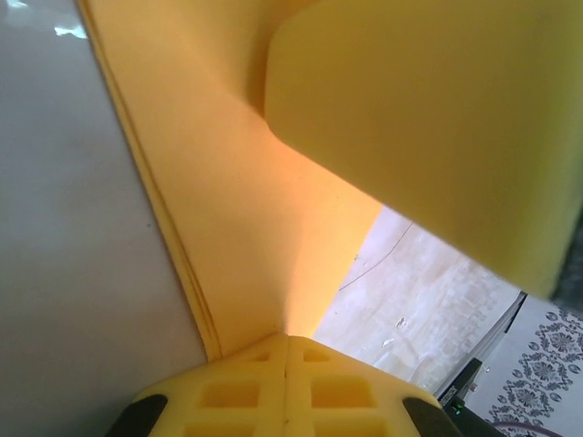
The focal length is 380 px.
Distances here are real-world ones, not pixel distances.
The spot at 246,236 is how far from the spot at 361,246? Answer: approx 0.044 m
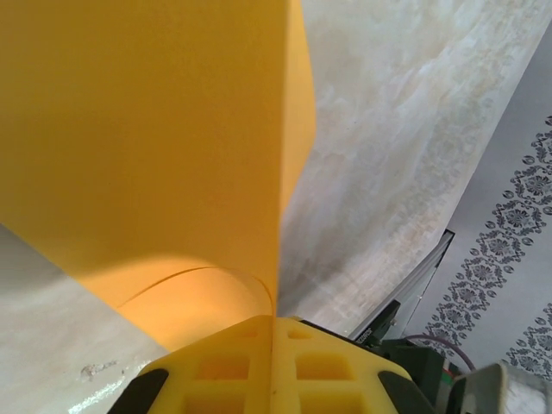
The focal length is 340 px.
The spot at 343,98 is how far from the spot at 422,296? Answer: approx 0.675 m
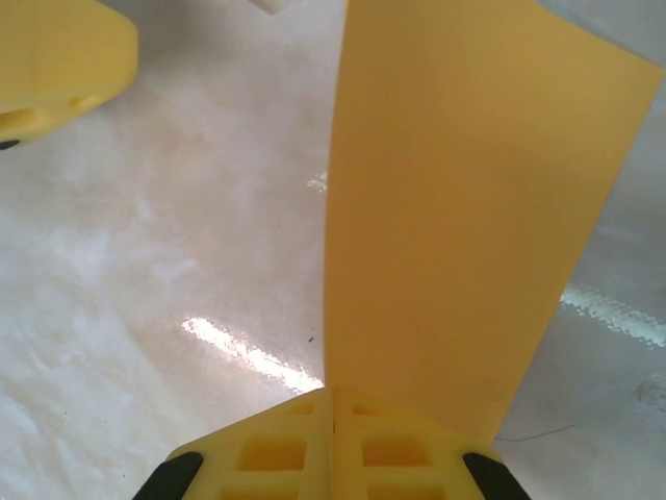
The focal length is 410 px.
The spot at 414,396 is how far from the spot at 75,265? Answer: approx 0.112 m
